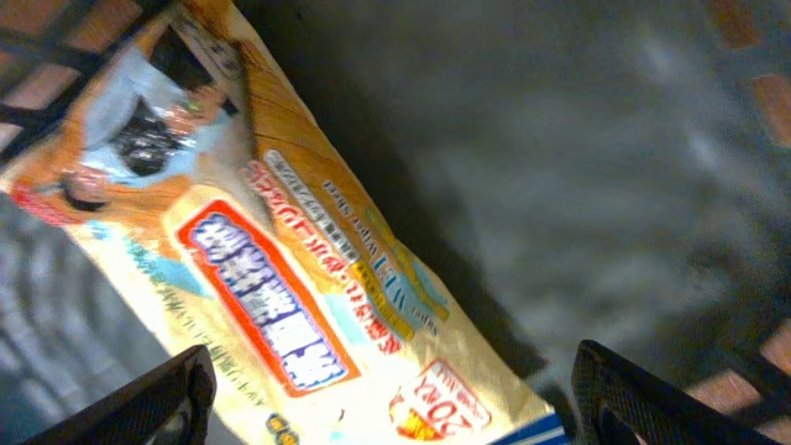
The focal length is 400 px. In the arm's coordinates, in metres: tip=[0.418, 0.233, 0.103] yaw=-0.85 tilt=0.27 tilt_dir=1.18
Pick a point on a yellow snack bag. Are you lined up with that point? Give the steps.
Yellow snack bag: at (190, 178)
Spot straight below the gripper: (411, 288)
Error right in the picture ≈ -0.073 m
Error up in the picture ≈ 0.039 m
Picture right, in the arm's axes = (cos(yaw), sin(yaw)) = (cos(-0.85), sin(-0.85)) = (0.660, -0.751)
Picture up, in the arm's axes = (-sin(yaw), cos(yaw)) = (0.751, 0.660)
Move = error right × picture right + error up × picture up = -0.073 × (0.660, -0.751) + 0.039 × (0.751, 0.660) = (-0.019, 0.081) m
New position = tip + move = (0.418, 0.233) + (-0.019, 0.081) = (0.399, 0.314) m
Length of the move = √((-0.019)² + 0.081²) = 0.083 m
Lined up (within 0.02 m)? 0.083 ≥ 0.02, so no
